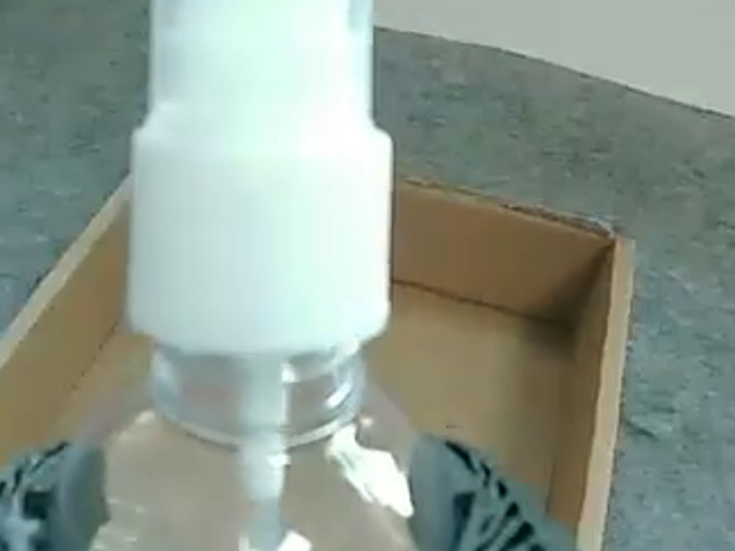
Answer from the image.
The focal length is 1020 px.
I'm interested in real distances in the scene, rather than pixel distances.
Pixel x=526, y=256 and pixel x=579, y=151 sit about 116 millimetres from each other.
The estimated depth of pixel x=572, y=167 from the camera is 422 millimetres.
Pixel x=488, y=155 appears at a camera distance of 421 millimetres.
Pixel x=233, y=379 and pixel x=488, y=155 are 345 millimetres apart.
Pixel x=535, y=160 is at a depth of 423 millimetres.
As the crow flies, pixel x=572, y=167 to pixel x=422, y=117 is 66 millimetres.
